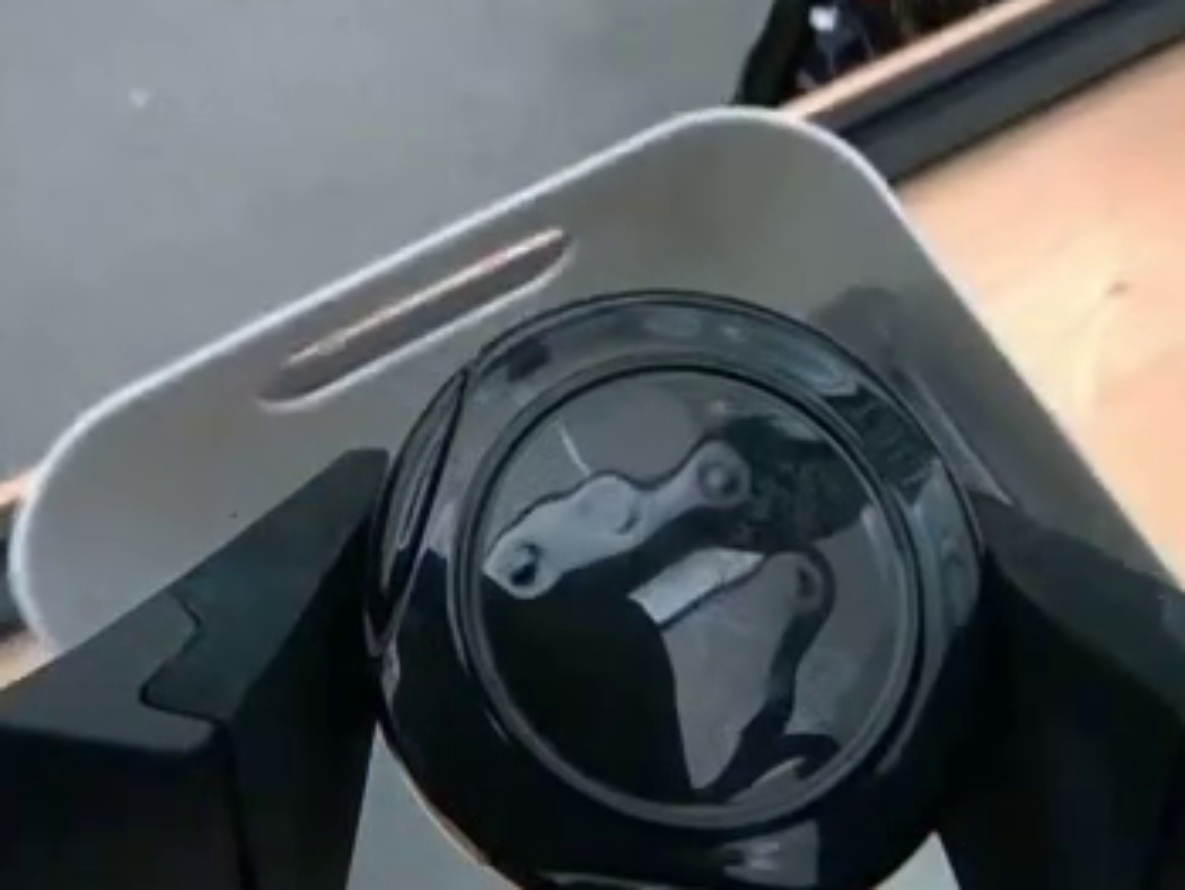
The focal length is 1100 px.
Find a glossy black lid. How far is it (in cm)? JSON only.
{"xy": [668, 607], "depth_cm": 6.7}
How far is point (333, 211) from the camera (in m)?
1.156
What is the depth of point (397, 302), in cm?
16.8
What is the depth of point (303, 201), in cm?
116.1
